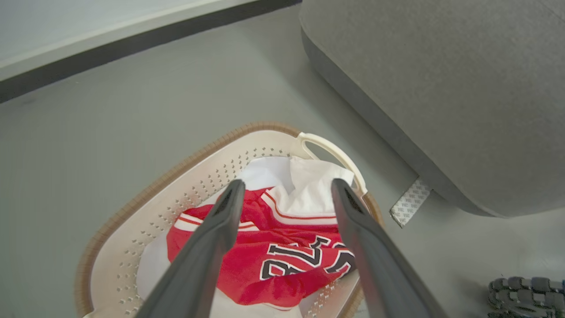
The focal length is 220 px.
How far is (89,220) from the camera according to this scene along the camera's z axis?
13.11 inches

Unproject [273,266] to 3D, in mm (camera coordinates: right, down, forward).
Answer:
(-9, 97, 211)

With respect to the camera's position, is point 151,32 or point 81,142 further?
point 151,32

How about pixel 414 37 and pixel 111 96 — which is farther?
pixel 111 96

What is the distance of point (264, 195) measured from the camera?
1.069 feet

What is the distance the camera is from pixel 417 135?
36.6cm

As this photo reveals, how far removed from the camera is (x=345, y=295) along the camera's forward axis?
0.229 meters

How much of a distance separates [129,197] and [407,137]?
49.9 centimetres

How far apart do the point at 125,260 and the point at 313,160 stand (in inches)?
10.19

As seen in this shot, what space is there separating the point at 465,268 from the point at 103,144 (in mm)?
738

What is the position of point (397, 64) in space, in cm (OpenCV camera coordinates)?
(17.8, -16.2, 32.7)

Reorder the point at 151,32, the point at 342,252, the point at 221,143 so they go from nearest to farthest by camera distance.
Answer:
the point at 342,252
the point at 221,143
the point at 151,32

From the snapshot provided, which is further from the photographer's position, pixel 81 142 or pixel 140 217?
pixel 81 142

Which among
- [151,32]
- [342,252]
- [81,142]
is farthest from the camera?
[151,32]

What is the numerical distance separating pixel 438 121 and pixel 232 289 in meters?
0.366

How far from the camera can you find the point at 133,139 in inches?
15.78

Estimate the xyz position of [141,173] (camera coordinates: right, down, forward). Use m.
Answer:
(-0.251, 0.009, 0.378)

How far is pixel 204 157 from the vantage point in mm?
258

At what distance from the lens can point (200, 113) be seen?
45.0 cm

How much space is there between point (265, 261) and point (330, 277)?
3.19 inches

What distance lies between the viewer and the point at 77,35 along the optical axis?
380mm

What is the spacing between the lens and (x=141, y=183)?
37.1 cm

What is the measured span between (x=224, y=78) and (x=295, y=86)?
17.0 cm
